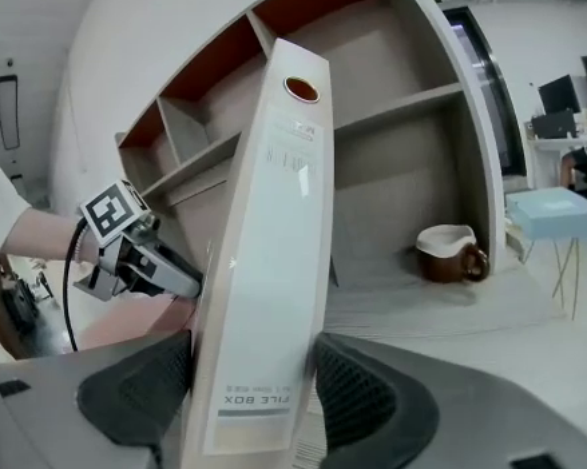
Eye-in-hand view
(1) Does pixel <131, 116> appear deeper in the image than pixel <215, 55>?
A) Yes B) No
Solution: A
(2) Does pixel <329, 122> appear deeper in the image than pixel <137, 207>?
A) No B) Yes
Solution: A
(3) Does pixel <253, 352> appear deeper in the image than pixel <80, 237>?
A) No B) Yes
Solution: A
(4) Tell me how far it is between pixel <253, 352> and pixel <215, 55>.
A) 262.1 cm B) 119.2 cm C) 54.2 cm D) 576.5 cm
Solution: C
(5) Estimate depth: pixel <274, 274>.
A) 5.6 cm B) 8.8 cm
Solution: B
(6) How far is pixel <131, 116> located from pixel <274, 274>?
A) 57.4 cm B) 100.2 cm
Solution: B
